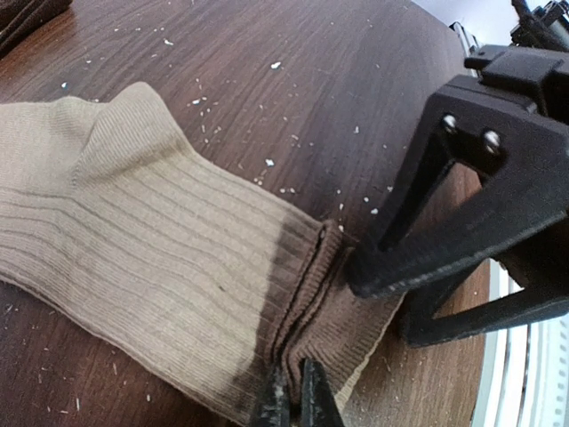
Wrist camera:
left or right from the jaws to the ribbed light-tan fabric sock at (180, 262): left
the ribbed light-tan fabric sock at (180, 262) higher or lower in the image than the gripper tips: higher
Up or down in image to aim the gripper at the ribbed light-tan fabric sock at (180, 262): up
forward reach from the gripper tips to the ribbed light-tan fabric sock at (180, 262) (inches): 0.8
